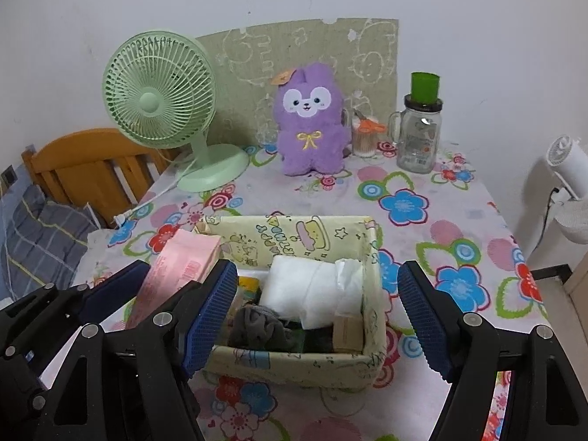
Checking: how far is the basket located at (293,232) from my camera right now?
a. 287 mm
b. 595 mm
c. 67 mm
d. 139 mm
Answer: a
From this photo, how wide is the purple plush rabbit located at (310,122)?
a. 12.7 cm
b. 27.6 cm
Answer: a
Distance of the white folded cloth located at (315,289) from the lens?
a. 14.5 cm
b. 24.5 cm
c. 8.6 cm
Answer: b
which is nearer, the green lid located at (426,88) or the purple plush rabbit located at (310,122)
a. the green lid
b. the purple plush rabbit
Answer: a
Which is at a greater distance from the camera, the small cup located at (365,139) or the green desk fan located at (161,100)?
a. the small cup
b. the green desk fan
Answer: a
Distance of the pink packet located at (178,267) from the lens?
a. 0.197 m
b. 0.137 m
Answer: b
